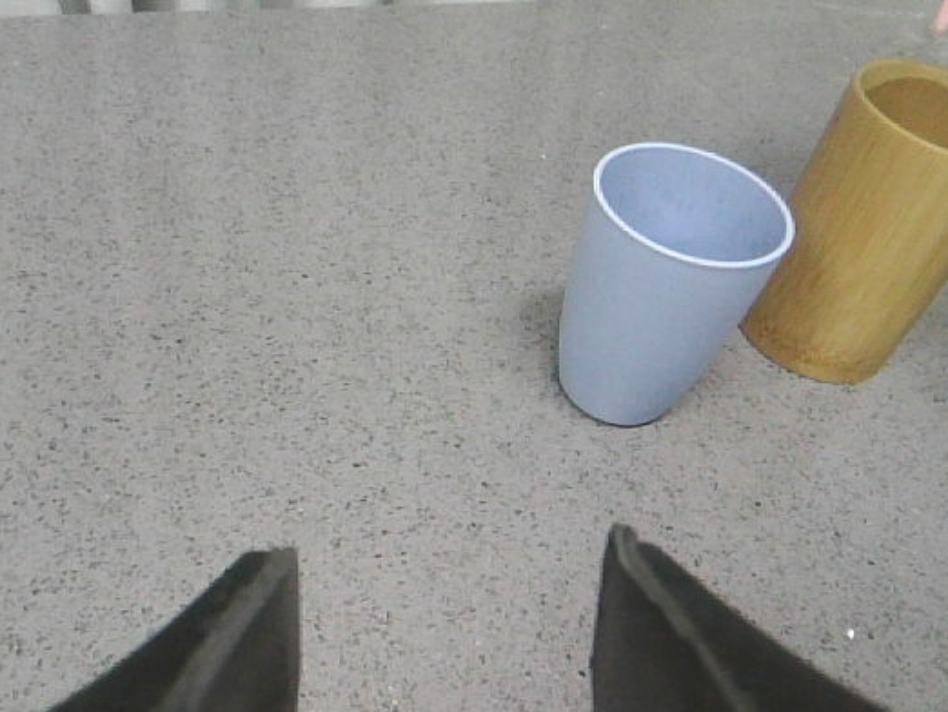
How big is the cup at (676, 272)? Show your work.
Actual size ≈ 11.7 cm
Edges: (641, 423), (706, 151)
Apparent size = √((706 - 641)² + (423 - 151)²) = 280 px
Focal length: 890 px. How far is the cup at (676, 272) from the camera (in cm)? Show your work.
Distance from the camera = focal length × actual size / apparent size = 890 × 11.7 / 280 = 37.2 cm
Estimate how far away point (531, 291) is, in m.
0.456
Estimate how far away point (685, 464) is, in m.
0.391
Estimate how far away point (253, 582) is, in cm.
10.4
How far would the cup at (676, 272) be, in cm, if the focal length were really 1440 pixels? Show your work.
Distance from the camera = focal length × actual size / apparent size = 1440 × 11.7 / 280 = 60.2 cm
